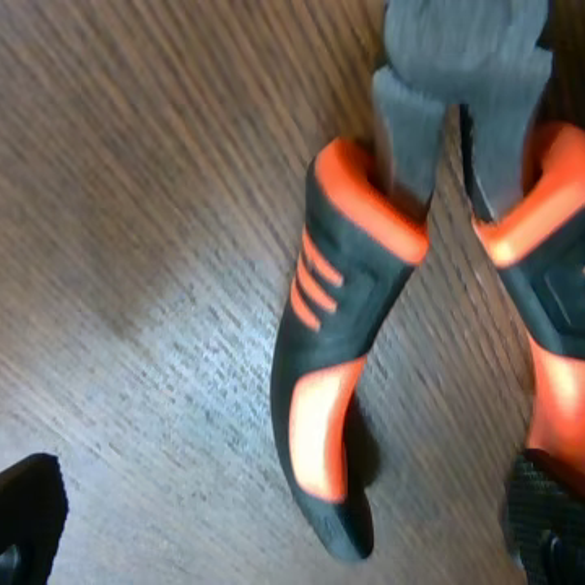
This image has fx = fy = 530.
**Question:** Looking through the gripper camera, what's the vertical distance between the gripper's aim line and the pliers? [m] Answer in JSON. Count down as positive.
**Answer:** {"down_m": -0.070}

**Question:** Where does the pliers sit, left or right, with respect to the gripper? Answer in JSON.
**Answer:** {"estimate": "right"}

